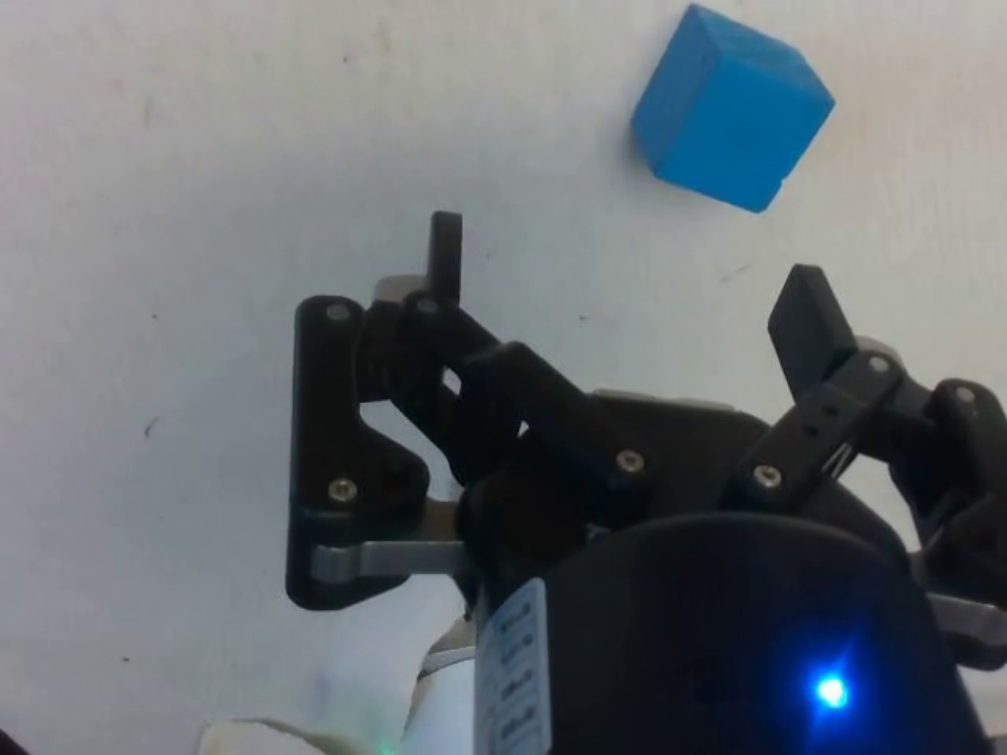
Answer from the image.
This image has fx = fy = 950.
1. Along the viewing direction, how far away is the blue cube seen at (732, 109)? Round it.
34 cm or so.
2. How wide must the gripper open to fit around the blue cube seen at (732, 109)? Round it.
About 7 cm across.
